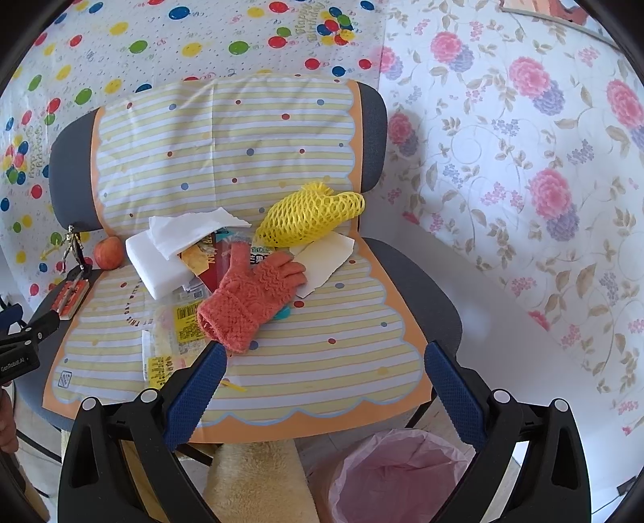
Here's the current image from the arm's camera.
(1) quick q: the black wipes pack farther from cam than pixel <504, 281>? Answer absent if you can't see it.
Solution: absent
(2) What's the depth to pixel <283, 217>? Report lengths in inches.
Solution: 15.4
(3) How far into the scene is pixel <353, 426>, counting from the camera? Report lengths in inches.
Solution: 9.8
